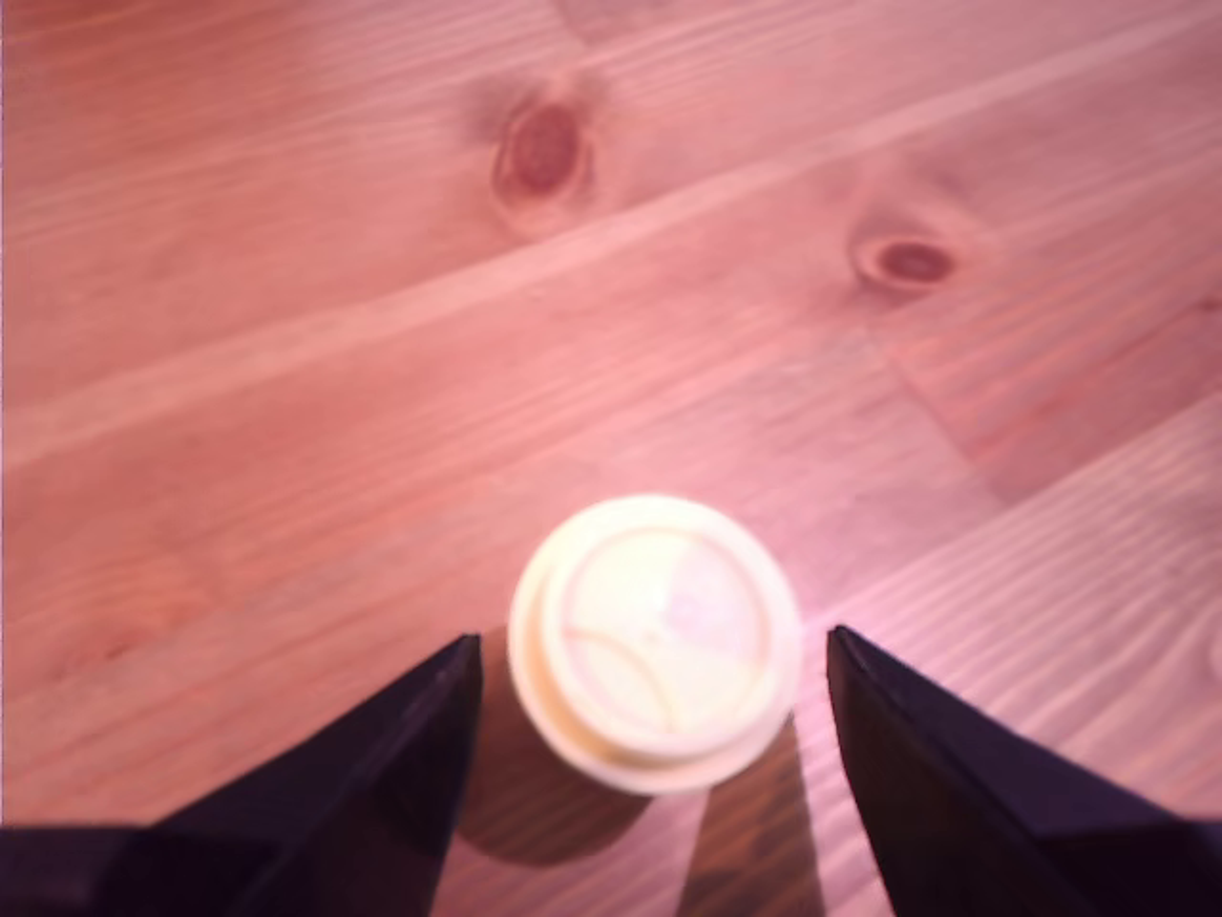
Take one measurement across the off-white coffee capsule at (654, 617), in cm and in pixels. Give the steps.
Real span ~ 3.7 cm
Edges: (654, 495), (654, 795)
Span in the image = 795 - 495 = 300 px
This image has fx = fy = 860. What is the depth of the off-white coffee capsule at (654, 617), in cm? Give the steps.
Distance from the camera = focal length * real span / span in the image = 860 * 3.7 / 300 = 10.6 cm
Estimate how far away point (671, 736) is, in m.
0.099
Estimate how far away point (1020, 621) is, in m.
0.155
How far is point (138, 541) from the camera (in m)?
0.144
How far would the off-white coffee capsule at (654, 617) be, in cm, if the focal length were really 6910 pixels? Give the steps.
Distance from the camera = focal length * real span / span in the image = 6910 * 3.7 / 300 = 85.2 cm
